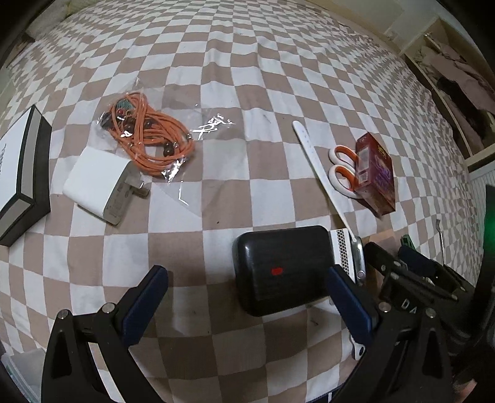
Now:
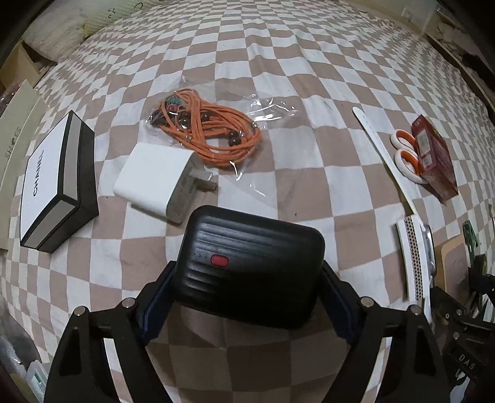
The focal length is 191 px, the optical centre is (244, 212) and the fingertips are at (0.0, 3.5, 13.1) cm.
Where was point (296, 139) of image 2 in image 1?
[227, 151]
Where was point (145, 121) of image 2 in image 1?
[96, 123]
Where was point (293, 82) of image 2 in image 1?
[239, 92]
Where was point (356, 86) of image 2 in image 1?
[305, 99]
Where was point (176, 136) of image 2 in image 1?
[120, 142]
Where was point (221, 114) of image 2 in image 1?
[161, 123]
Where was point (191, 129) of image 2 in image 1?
[134, 136]
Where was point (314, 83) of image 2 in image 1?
[260, 95]
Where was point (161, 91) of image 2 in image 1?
[115, 91]
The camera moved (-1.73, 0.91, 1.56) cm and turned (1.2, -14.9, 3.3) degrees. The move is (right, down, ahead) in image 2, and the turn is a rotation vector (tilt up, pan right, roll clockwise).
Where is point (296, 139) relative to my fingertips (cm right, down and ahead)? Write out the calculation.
Same point in image 1: (227, 151)
Lens distortion: too large to triangulate
Depth ≈ 13.8 cm
Right of the camera ≈ 4.0 cm
Down from the camera ≈ -5.7 cm
Offset = (right, down, depth) − fingertips = (4.0, -5.7, 13.8) − (0.0, 3.5, 13.1) = (4.0, -9.2, 0.7) cm
Is that point where the fingertips would close? no
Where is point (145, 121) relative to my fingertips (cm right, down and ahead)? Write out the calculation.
Same point in image 1: (96, 123)
Lens distortion: too large to triangulate
Depth ≈ 14.8 cm
Right of the camera ≈ -9.4 cm
Down from the camera ≈ -8.5 cm
Offset = (right, down, depth) − fingertips = (-9.4, -8.5, 14.8) − (0.0, 3.5, 13.1) = (-9.4, -12.0, 1.7) cm
Is that point where the fingertips would close? no
